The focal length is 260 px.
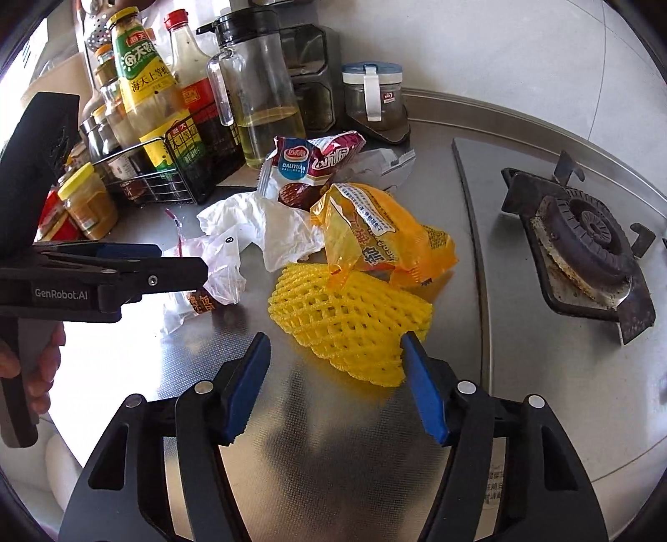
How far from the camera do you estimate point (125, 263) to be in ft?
0.284

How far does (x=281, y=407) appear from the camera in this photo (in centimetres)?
12.7

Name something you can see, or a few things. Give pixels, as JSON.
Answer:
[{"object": "gas burner", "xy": [584, 246]}]

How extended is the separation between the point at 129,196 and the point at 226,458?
36.2 centimetres

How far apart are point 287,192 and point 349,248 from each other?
0.323ft

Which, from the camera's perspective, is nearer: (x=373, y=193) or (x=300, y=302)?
(x=300, y=302)

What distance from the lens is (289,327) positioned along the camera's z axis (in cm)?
13.4

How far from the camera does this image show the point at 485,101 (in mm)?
297

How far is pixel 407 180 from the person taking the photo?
0.789 feet

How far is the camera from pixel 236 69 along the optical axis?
6.77 inches

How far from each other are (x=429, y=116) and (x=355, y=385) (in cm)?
41.1

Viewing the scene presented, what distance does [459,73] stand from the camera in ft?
0.904

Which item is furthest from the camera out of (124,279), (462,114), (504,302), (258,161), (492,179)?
(462,114)

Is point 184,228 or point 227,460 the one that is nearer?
point 227,460

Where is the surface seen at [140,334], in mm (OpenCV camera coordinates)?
(-156, 49, 162)

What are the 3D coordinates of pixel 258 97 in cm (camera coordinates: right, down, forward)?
(-7.4, -17.7, 20.4)

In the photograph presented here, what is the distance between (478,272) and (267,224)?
0.155 meters

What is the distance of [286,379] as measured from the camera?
13.6cm
